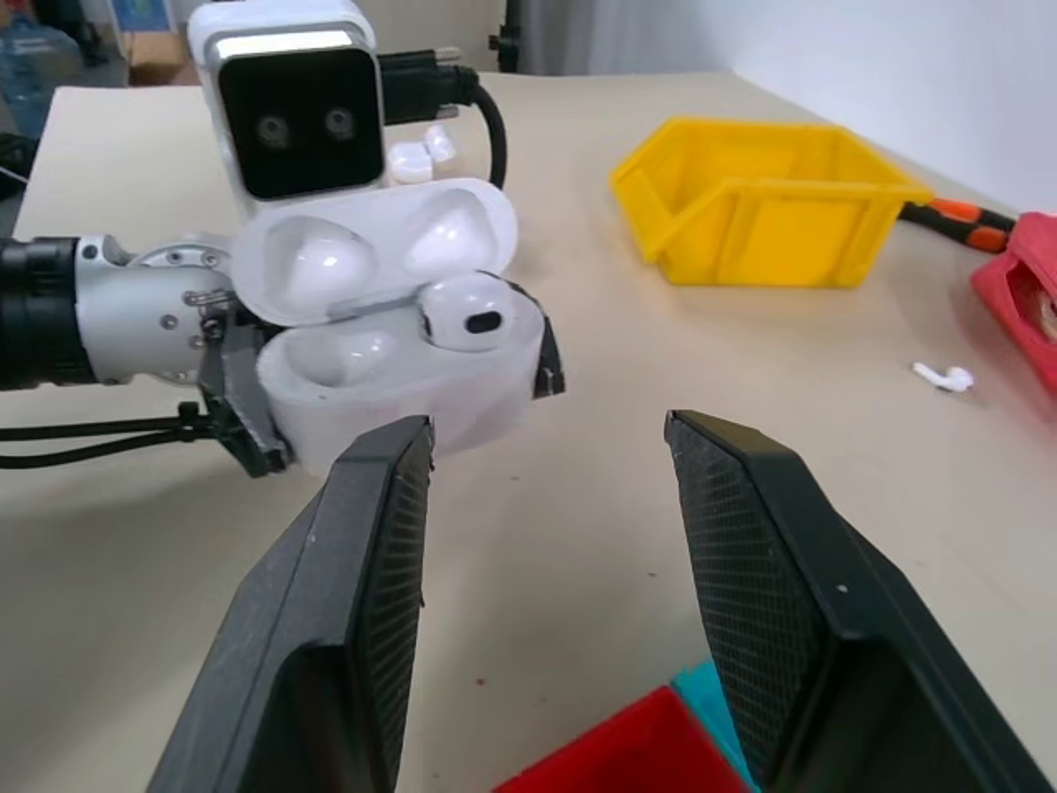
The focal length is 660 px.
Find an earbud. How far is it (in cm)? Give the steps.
Position in the image: (468, 309)
Endpoints: (421, 312), (512, 312)
Size in the image = 512 − 421 = 91 px
Actual size ≈ 2.0 cm
Depth = focal length × actual size / size in the image = 660 × 2.0 / 91 = 14.5 cm
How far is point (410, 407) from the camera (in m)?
0.14
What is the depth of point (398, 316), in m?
0.15
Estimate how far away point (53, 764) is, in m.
0.20
